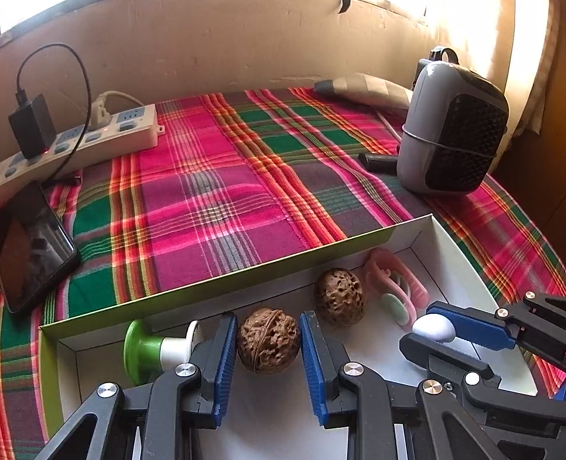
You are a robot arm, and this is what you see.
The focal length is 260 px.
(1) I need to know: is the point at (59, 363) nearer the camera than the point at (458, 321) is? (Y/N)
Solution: Y
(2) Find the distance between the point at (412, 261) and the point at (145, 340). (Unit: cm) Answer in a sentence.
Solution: It comes to 17.6 centimetres.
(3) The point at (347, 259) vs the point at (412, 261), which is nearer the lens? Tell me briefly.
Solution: The point at (347, 259), by the look of it.
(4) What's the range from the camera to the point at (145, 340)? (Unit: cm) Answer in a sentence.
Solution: It's roughly 9.5 centimetres from the lens.
